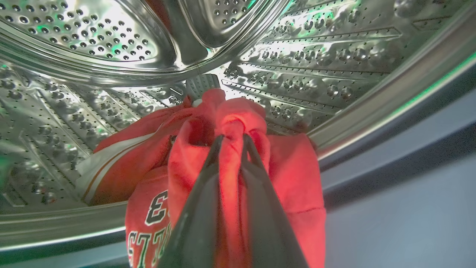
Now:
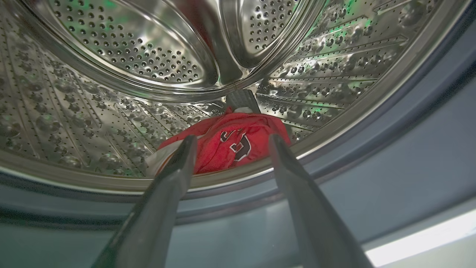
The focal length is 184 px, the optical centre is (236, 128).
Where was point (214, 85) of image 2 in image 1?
[172, 66]
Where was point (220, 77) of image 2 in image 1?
[180, 56]
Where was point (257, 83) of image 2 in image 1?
[224, 66]
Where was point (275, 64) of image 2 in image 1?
[246, 44]
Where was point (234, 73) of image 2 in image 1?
[197, 52]
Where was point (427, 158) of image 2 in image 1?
[419, 227]
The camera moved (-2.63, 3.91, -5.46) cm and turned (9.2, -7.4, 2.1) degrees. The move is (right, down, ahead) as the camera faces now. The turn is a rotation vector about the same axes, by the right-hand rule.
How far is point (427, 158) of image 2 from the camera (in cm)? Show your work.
Match in image 1: (419, 227)
Lens distortion: too large to triangulate
Estimated depth ≈ 12.2 cm
